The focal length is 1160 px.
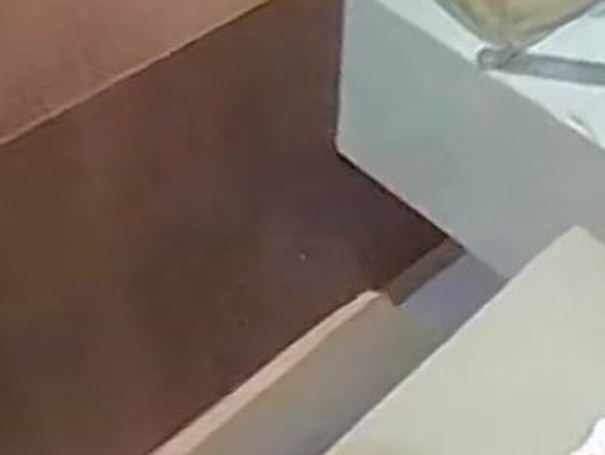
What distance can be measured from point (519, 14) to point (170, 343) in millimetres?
477

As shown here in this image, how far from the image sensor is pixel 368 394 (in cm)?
53.2

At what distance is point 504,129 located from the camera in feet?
3.309

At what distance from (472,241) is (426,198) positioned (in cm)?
5.9

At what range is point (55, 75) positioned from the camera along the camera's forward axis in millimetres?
797

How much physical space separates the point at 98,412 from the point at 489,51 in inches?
20.36

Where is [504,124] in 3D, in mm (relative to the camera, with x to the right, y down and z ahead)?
(178, -90, 1007)

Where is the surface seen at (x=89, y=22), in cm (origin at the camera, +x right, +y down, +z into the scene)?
(-14.8, -14.3, 80.3)

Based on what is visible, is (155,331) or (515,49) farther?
(155,331)

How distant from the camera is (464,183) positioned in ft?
3.353

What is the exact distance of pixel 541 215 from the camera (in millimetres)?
1034

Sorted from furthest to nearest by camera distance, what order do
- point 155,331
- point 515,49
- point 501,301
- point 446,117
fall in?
point 155,331 → point 446,117 → point 515,49 → point 501,301

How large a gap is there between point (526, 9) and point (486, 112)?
130 mm

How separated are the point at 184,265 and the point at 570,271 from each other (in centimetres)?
56.9

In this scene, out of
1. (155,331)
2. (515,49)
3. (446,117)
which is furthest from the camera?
(155,331)

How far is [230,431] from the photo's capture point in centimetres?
52.1

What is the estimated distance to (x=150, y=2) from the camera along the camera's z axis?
83.0 centimetres

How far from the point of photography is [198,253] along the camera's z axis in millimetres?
1088

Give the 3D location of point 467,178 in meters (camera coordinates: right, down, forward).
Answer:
(0.147, -0.043, 1.022)

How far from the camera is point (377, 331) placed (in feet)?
1.812

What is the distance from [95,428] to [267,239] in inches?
9.57

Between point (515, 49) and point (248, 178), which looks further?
point (248, 178)
